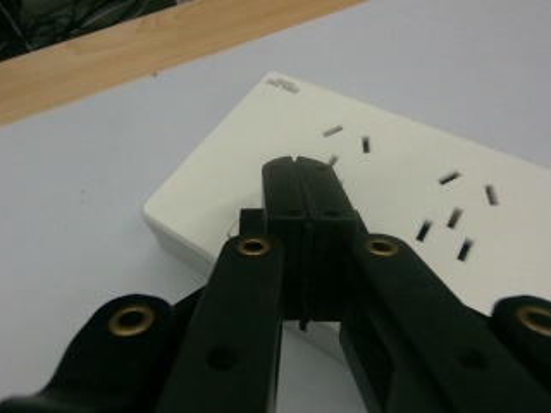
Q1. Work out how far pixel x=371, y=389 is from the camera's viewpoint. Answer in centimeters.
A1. 7.0 centimeters

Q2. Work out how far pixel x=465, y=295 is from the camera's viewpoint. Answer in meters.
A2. 0.107 meters

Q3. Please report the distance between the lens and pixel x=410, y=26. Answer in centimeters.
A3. 21.4 centimeters

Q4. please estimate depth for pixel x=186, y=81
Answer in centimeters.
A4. 20.4 centimeters

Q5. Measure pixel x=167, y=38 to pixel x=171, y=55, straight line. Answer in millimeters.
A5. 21 millimeters

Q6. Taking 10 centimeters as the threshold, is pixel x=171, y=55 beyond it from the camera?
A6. Yes

